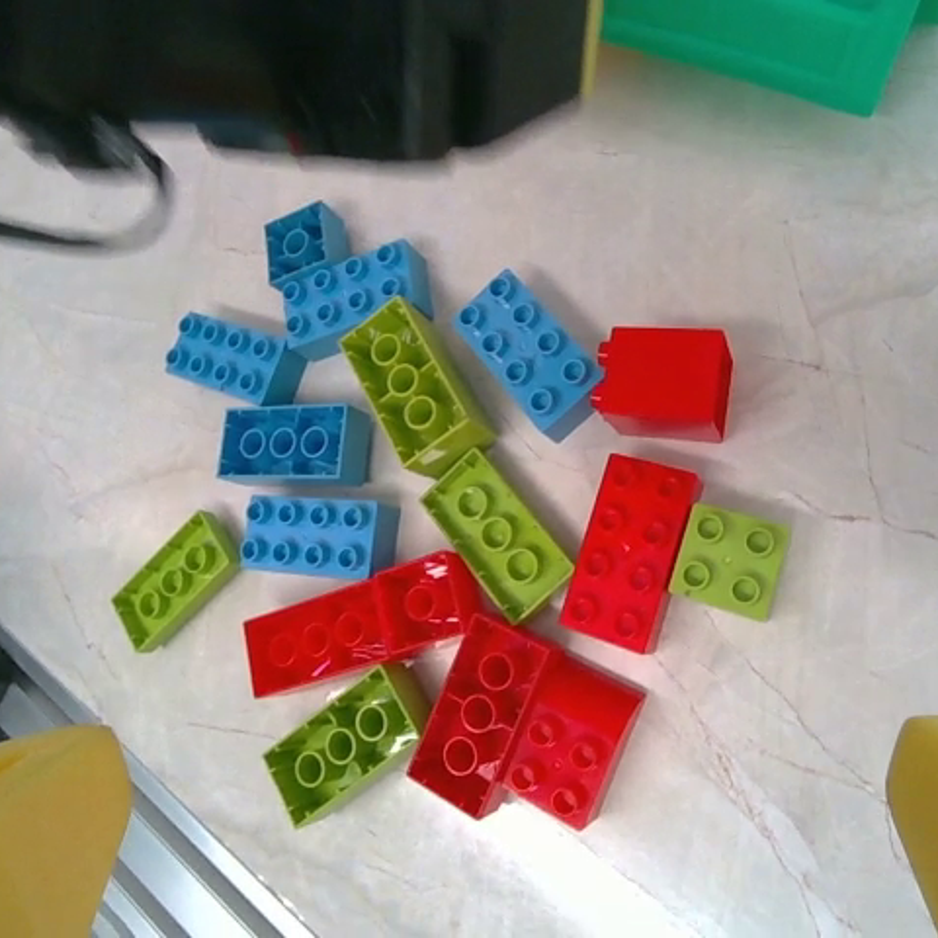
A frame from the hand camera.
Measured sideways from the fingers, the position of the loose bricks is 0.014 m to the left.
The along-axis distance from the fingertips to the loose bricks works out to 0.195 m.
